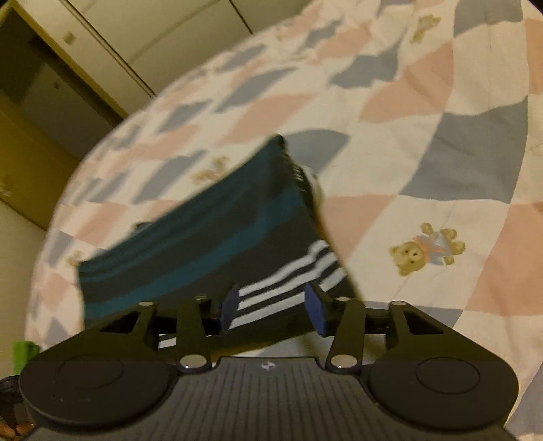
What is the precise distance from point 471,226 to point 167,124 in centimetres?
72.4

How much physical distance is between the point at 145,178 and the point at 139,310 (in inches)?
21.14

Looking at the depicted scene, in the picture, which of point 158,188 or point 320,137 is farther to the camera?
point 158,188

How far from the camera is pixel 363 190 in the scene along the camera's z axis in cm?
26.3

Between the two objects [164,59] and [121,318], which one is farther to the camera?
[164,59]

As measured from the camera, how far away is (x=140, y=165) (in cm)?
59.0

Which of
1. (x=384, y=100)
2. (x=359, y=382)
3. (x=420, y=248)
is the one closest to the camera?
(x=359, y=382)

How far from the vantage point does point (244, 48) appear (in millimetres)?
673

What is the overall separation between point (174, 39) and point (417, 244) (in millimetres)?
1817

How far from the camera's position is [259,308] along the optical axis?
0.226 m

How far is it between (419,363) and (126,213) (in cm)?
57.9

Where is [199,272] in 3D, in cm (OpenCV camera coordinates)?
(-8.2, 5.0, 29.4)

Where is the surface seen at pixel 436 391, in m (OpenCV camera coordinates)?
(0.038, 0.037, 0.040)

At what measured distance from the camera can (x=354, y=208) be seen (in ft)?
0.844

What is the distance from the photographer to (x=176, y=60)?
1.368 metres

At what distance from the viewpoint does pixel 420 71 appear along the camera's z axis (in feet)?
0.854

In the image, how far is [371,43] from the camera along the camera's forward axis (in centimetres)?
37.7
